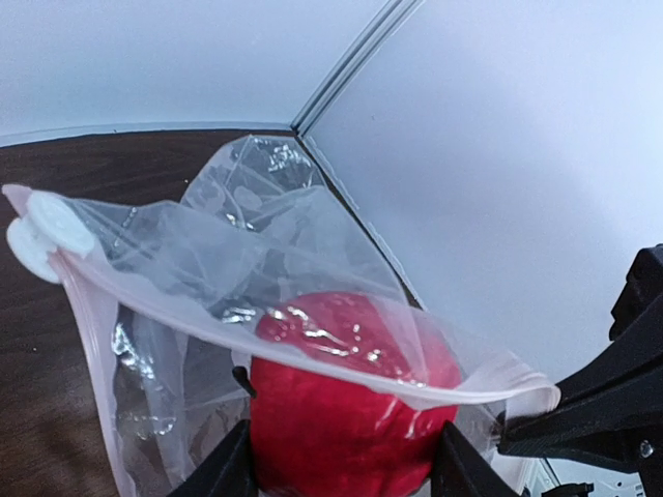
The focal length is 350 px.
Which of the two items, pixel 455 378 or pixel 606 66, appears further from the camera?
pixel 606 66

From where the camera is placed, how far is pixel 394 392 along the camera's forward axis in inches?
2.96

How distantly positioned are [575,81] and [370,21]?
0.350 metres

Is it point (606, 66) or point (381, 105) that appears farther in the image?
point (381, 105)

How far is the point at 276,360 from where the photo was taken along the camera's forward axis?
0.077 metres

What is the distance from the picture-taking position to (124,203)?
32.3cm

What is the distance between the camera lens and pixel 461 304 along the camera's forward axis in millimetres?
567

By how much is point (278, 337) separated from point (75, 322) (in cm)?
25.9

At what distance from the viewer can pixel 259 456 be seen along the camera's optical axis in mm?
79

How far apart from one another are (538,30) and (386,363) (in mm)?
555

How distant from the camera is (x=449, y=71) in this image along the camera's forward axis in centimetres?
48.7

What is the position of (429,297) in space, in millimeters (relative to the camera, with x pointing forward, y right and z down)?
(602, 158, 69)

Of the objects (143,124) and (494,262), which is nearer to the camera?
(143,124)

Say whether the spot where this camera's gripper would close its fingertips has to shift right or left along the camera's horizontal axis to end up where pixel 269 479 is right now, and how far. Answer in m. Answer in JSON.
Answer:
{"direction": "left", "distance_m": 0.020}

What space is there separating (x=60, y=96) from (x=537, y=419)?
0.489 meters

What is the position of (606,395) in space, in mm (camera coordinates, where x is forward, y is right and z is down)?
(75, 76, 39)

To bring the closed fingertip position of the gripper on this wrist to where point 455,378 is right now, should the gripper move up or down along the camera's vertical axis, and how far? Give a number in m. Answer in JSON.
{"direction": "up", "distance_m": 0.023}

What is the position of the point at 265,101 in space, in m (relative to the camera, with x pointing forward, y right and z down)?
(0.547, -0.128, -0.269)

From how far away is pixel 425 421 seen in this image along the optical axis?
0.257ft

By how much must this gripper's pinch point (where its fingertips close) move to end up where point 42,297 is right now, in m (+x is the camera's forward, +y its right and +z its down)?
(0.127, -0.254, -0.020)

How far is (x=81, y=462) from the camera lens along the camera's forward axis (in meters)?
0.177

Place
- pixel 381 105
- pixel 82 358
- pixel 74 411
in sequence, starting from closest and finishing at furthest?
pixel 74 411 → pixel 82 358 → pixel 381 105

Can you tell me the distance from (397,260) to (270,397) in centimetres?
55.8

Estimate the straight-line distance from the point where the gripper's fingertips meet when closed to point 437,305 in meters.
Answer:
0.532

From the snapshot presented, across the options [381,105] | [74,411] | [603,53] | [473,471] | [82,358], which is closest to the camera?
[473,471]

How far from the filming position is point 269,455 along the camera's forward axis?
0.254ft
